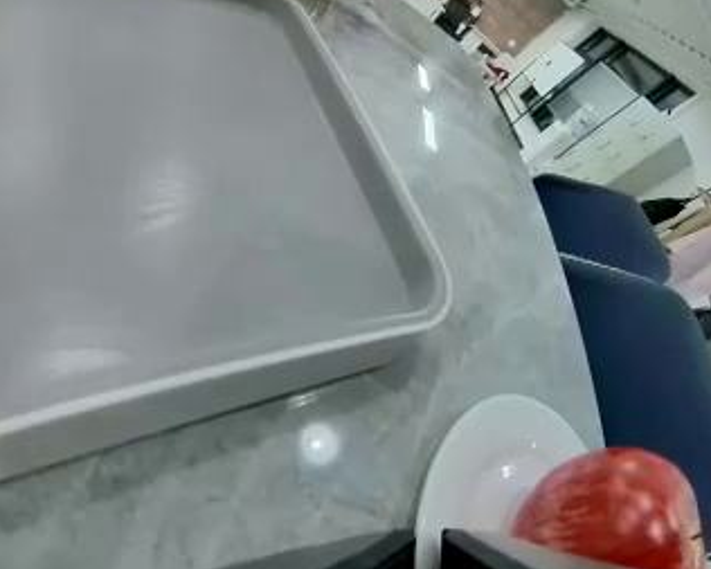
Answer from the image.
<question>Depth reading at the spot at pixel (525, 284)? A rough figure will do.</question>
<answer>10 inches from the camera.</answer>
<question>Which lies at the greater depth: the spot at pixel (205, 288) or the spot at pixel (601, 217)?</question>
<answer>The spot at pixel (601, 217) is deeper.</answer>
<question>closest to cam between the spot at pixel (633, 104) and the spot at pixel (676, 522)?</question>
<answer>Closer: the spot at pixel (676, 522)</answer>
<question>Along the viewing direction, how far away is the spot at pixel (250, 543)? A rough figure will do.</question>
<answer>The depth is 3 inches.</answer>
